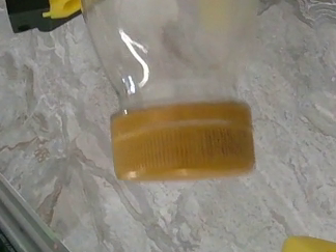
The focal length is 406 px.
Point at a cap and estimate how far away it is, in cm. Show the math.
Pixel: (183, 140)
Edges: (112, 146), (252, 137)
Apparent size = √((252 - 112)² + (146 - 137)²) = 140 px
Real size ≈ 3.7 cm
Depth = focal length · real size / apparent size = 406 · 3.7 / 140 = 10.7 cm
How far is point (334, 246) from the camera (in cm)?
8.4
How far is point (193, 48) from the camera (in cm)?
11.0
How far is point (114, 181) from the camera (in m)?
0.353
